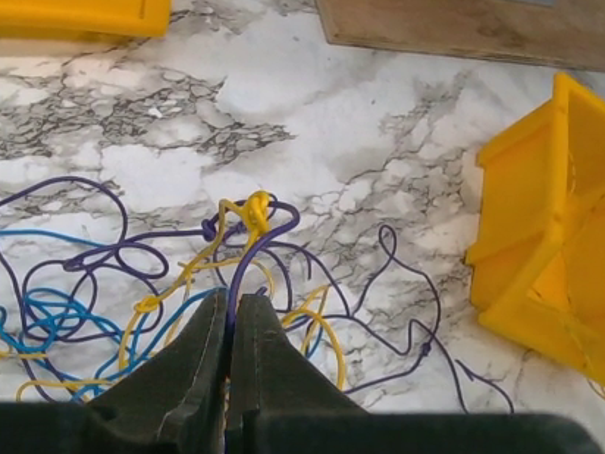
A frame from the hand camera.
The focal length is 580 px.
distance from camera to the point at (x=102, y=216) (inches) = 12
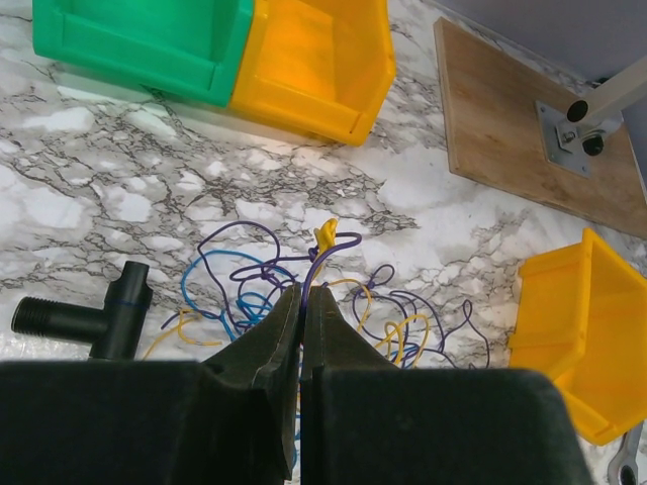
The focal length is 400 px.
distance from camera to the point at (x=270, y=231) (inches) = 12
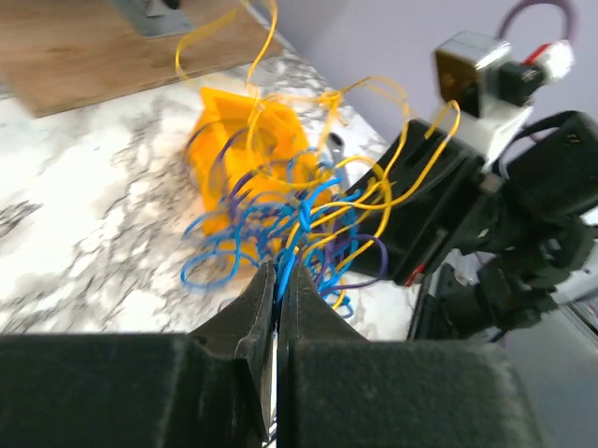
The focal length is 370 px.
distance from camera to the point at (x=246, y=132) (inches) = 17
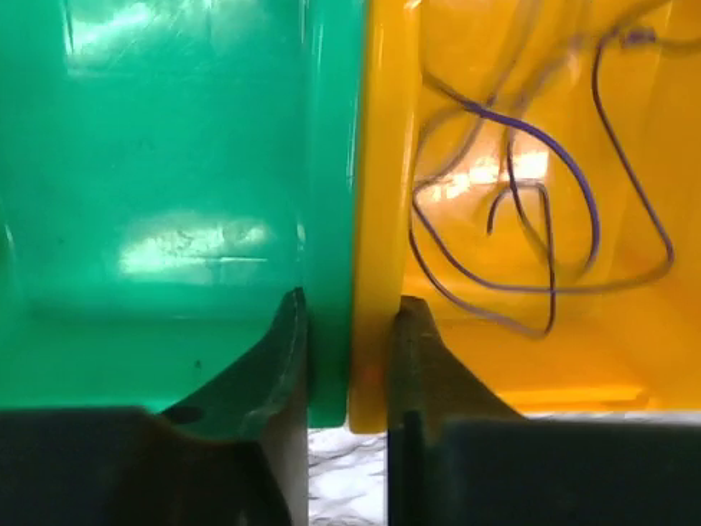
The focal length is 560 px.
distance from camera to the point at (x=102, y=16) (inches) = 7
